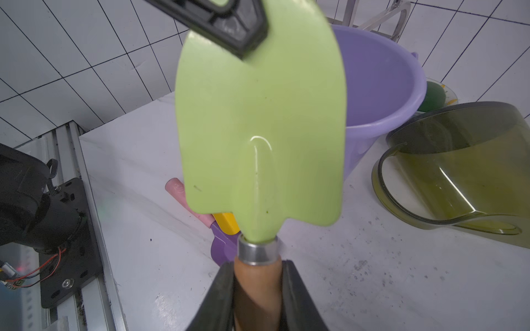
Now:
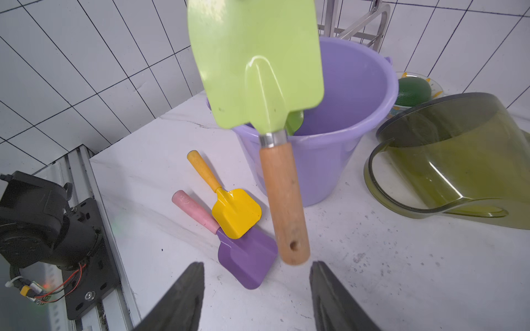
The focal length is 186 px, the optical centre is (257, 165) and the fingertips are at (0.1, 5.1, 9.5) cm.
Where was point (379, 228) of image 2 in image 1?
[383, 235]
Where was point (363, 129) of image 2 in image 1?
[382, 128]
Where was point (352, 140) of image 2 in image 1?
[367, 140]
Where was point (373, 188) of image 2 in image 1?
[380, 193]
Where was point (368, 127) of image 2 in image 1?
[389, 126]
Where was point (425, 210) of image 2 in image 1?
[434, 221]
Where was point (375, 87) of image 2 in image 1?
[397, 84]
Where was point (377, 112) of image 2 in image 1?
[402, 110]
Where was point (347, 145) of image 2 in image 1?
[360, 146]
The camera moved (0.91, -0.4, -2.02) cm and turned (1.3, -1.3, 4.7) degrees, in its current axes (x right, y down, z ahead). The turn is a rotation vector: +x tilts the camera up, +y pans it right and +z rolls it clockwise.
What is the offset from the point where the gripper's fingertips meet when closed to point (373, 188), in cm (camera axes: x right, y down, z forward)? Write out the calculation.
In image 1: (380, 193)
Lens distortion: small
With the camera's turn undone = (380, 193) rotated by (-1.3, 1.3, -4.7) degrees = (389, 187)
Disparity in x = 389 - 373 = 16 px
Pixels from centre = 389 - 257 = 132 px
Depth = (focal length * move right - pixels from centre * move ahead) / disparity = (186 * 0.91 - 132 * (-2.02)) / 16 = (169.26 - (-266.64)) / 16 = 435.9 / 16 = 27.2 cm
Right of the camera ≈ 17.1 cm
Down from the camera ≈ 3.2 cm
Offset = (right, down, depth) - fingertips = (17.1, 3.2, 27.2) - (0.1, 5.1, 9.5) = (17.0, -1.9, 17.7) cm
Between the fingers? no
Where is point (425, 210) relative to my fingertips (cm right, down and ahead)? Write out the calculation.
In image 1: (434, 221)
Lens distortion: small
With the camera's turn undone = (434, 221) rotated by (-1.3, 1.3, -4.7) degrees = (448, 212)
Disparity in x = 448 - 425 = 23 px
Pixels from centre = 448 - 257 = 191 px
Depth = (focal length * move right - pixels from centre * move ahead) / disparity = (186 * 0.91 - 191 * (-2.02)) / 23 = (169.26 - (-385.82)) / 23 = 555.08 / 23 = 24.1 cm
Right of the camera ≈ 21.9 cm
Down from the camera ≈ 5.5 cm
Offset = (right, down, depth) - fingertips = (21.9, 5.5, 24.1) - (0.1, 5.1, 9.5) = (21.8, 0.4, 14.6) cm
Between the fingers? no
